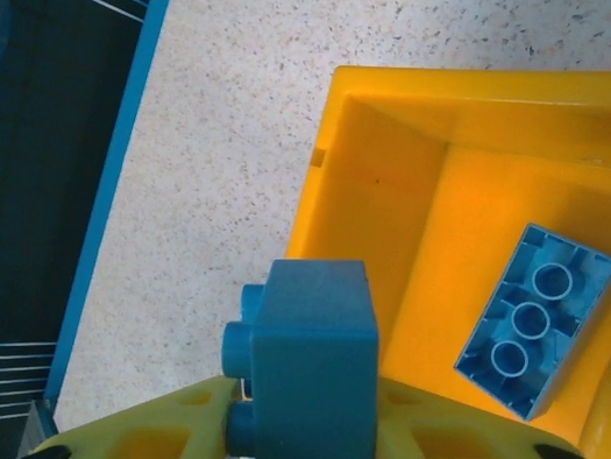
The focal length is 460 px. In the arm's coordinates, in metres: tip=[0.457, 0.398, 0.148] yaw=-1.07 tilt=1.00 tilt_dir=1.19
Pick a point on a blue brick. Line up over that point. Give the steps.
Blue brick: pixel (552, 287)
Going straight down, the gripper lands at: (502, 371)
Offset right in the image: about 0.020 m
Offset up in the image: about 0.029 m
Image right, in the arm's axes = (cos(yaw), sin(yaw)) = (cos(-1.07), sin(-1.07)) = (0.480, -0.877)
Image up, in the arm's axes = (-sin(yaw), cos(yaw)) = (0.877, 0.480)
Move = offset right * image right + offset up * image up = 0.020 * (0.480, -0.877) + 0.029 * (0.877, 0.480) = (0.035, -0.004) m
Target = tip + move = (0.457, 0.398) + (0.035, -0.004) = (0.492, 0.394) m
Distance to move = sqrt(0.035^2 + (-0.004)^2) = 0.035 m
Lined up already (within 0.02 m)? 0.035 >= 0.02, so no
